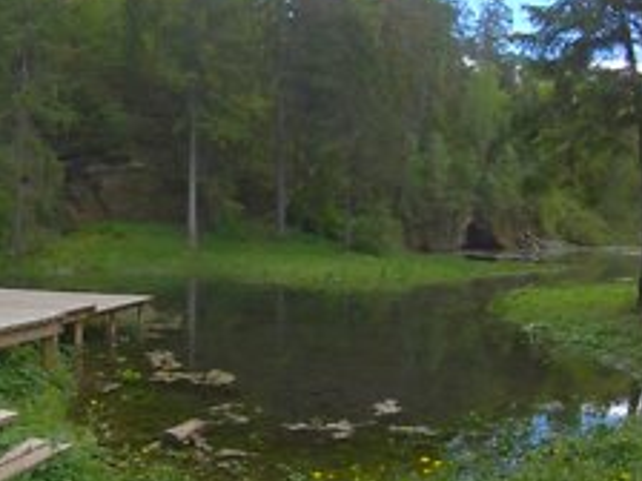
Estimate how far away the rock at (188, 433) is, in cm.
865.6
